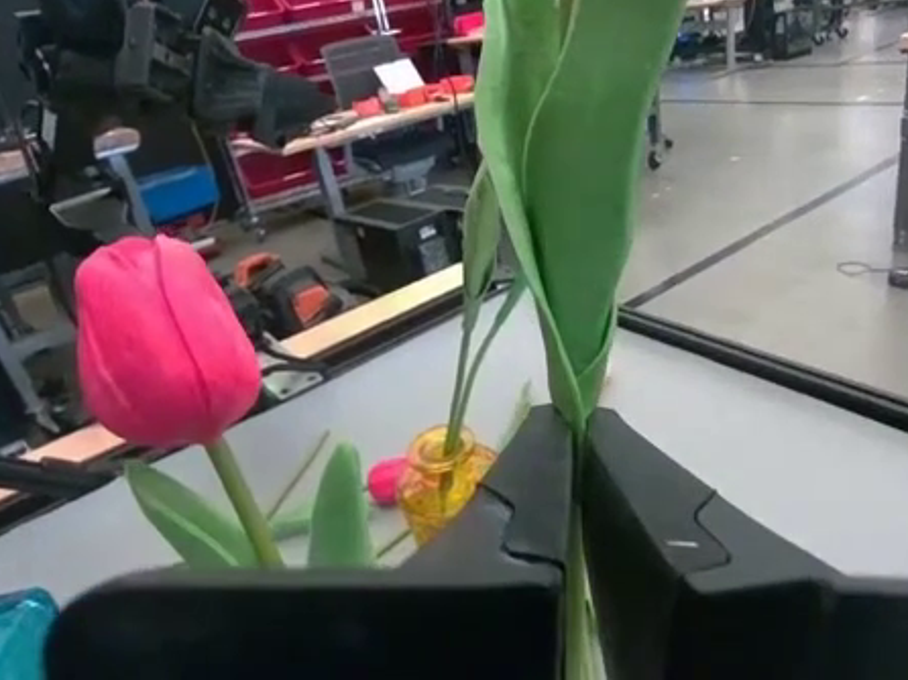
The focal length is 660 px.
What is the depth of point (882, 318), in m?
2.224
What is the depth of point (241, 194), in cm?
419.1
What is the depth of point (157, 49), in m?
0.436
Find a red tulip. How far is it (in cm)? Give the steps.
Location: (163, 351)
Opposite edges: (156, 238), (176, 445)
Span in the image = √((176 − 156)² + (445 − 238)²) = 208 px
Real span ≈ 4.5 cm
Distance = focal length × real span / span in the image = 660 × 4.5 / 208 = 14.3 cm
